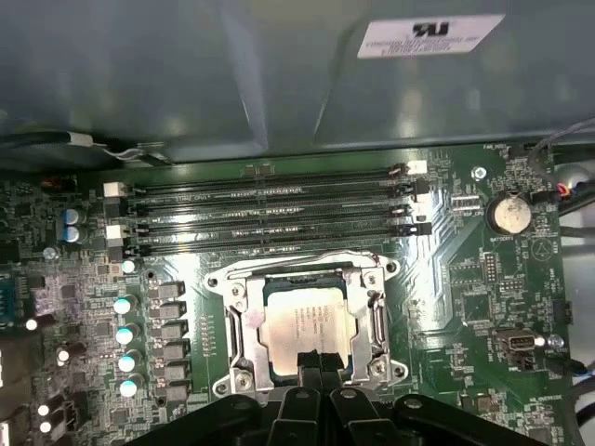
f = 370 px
The distance from the green motherboard at 464,279 to the spot at pixel 102,51 is 0.192 meters.
The distance between the lens and the green motherboard at 464,279 is 0.200 meters.
Looking through the camera, the spot at pixel 254,74 is about 0.104 meters away.
